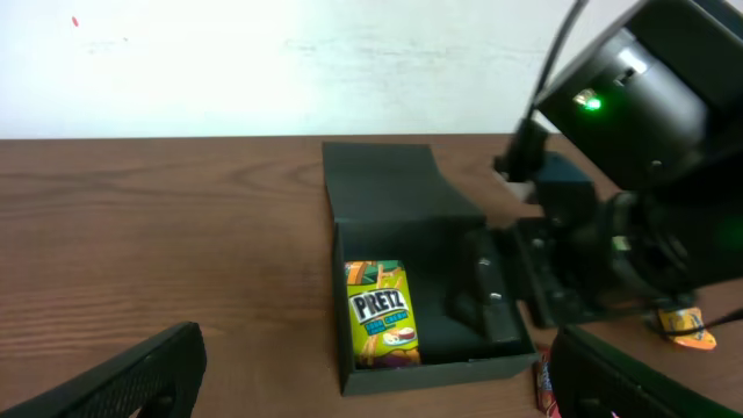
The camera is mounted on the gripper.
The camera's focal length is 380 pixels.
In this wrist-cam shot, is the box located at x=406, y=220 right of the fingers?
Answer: Yes
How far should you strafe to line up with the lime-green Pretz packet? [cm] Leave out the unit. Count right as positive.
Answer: +0.7
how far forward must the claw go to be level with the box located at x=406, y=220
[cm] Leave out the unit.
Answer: 35.3
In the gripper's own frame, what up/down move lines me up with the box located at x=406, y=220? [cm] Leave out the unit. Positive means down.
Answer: +14.9
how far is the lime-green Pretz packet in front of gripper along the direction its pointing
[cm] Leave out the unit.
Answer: 27.7
